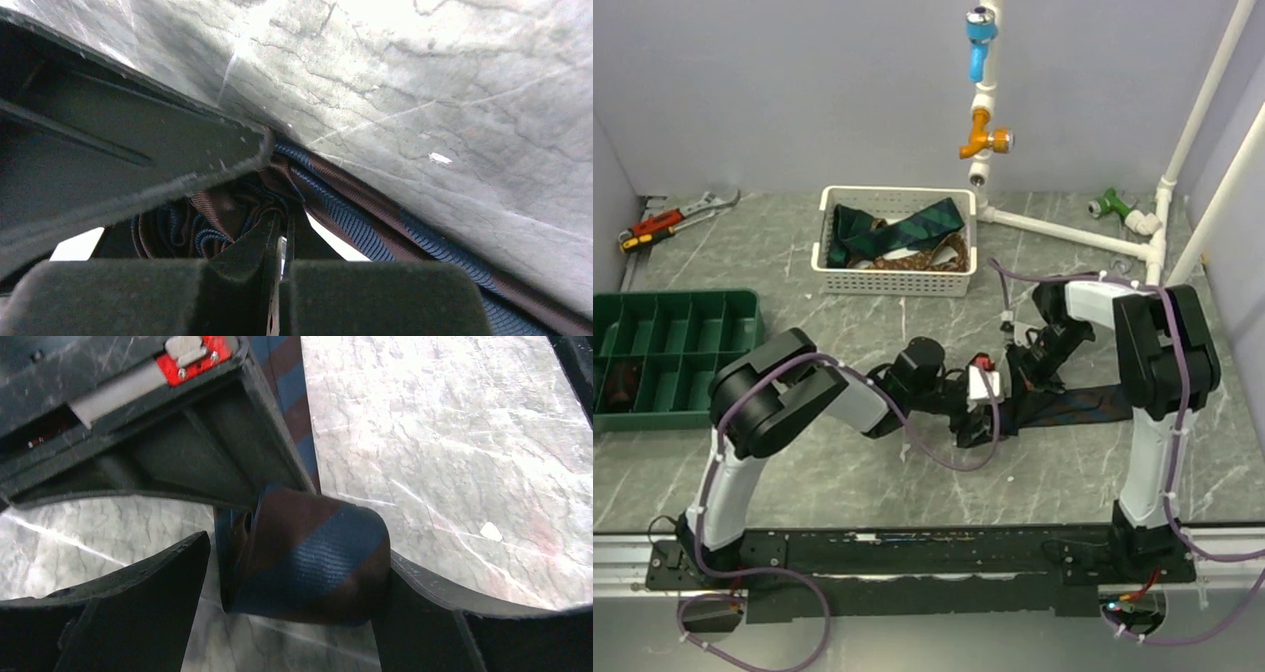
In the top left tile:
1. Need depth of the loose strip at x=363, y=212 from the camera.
About 4.3 inches.
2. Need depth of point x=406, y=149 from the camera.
About 2.9 inches.
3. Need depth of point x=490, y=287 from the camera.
About 3.6 inches.
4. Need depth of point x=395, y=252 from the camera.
About 4.2 inches.
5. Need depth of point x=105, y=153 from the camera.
About 3.5 inches.
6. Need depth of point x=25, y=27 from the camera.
About 3.3 inches.
